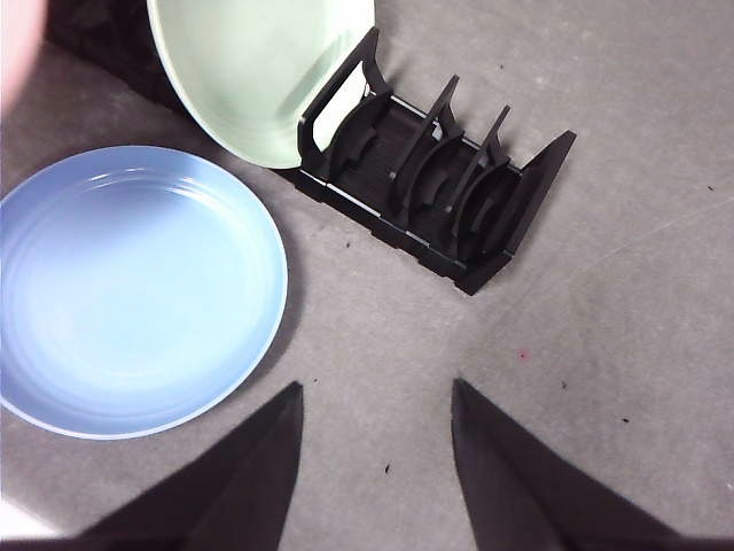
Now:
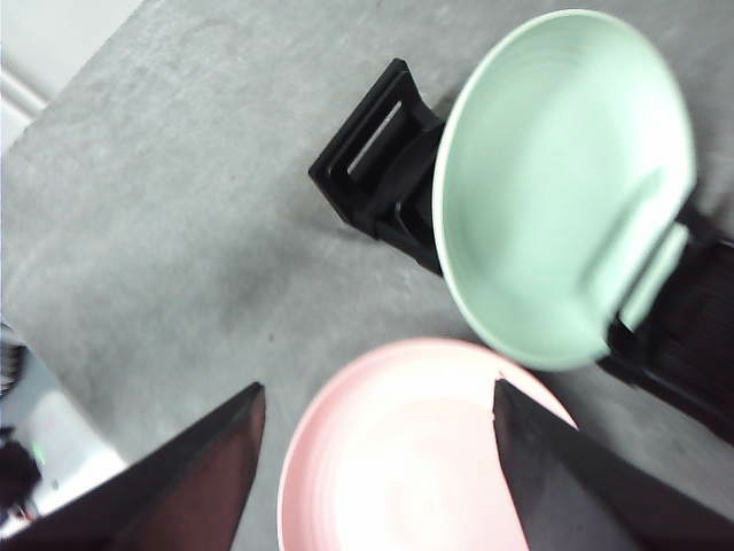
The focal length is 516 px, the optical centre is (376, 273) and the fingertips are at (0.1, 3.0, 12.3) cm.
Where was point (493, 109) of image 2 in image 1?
out of view
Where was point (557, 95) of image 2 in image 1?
out of view
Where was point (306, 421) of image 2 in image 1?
out of view
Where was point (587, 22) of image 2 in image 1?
out of view
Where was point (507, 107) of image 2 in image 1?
out of view
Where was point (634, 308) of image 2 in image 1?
[323, 131]
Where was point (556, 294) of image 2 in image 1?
[262, 112]
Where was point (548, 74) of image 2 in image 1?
out of view
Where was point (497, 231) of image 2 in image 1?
[211, 45]
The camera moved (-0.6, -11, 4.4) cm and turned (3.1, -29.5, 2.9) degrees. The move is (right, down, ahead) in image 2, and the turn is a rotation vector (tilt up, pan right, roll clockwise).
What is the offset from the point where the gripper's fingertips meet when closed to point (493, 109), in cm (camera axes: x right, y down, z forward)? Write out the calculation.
Match in image 1: out of view, so can't triangulate
Depth by eye ≈ 28.7 cm
Right of the camera = (x − centre x) × depth / focal length = (493 − 376) × 28.7 / 516 = 6.5 cm
Down from the camera = (y − centre y) × depth / focal length = (109 − 273) × 28.7 / 516 = -9.1 cm
Offset = (right, down, depth) − fingertips = (6.5, -9.1, 28.7) − (0.1, 3.0, 12.3) = (6.4, -12.1, 16.4) cm
Between the fingers? no
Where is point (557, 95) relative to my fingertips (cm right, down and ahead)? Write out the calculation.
Match in image 1: out of view, so can't triangulate
Depth by eye ≈ 31.5 cm
Right of the camera = (x − centre x) × depth / focal length = (557 − 376) × 31.5 / 516 = 11.0 cm
Down from the camera = (y − centre y) × depth / focal length = (95 − 273) × 31.5 / 516 = -10.9 cm
Offset = (right, down, depth) − fingertips = (11.0, -10.9, 31.5) − (0.1, 3.0, 12.3) = (10.9, -13.9, 19.2) cm
Between the fingers? no
